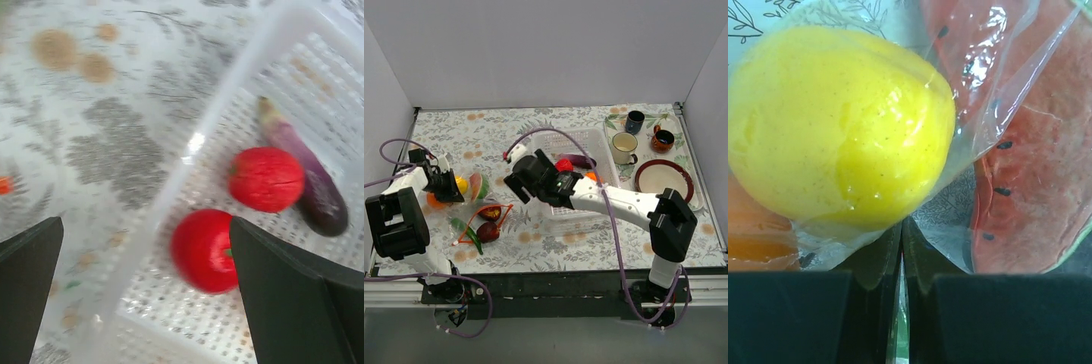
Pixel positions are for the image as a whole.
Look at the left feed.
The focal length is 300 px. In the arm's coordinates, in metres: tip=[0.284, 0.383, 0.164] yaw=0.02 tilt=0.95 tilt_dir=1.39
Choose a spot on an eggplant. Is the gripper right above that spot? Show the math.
Eggplant: at (306, 178)
Where the gripper would land: (104, 212)
Error right in the image ≈ 0.200 m
Error up in the image ≈ 0.035 m
Image right, in the arm's axes = (cos(yaw), sin(yaw)) = (cos(0.02), sin(0.02)) = (1.000, 0.020)
Image up, in the arm's axes = (-sin(yaw), cos(yaw)) = (-0.020, 1.000)
Move = error right × image right + error up × image up = 0.200 × (1.000, 0.020) + 0.035 × (-0.020, 1.000) = (0.199, 0.039) m
Target = tip + move = (0.284, 0.383) + (0.199, 0.039) = (0.483, 0.422) m
Distance to move = √(0.199² + 0.039²) = 0.203 m
Lined up (within 0.02 m)? 0.203 ≥ 0.02, so no
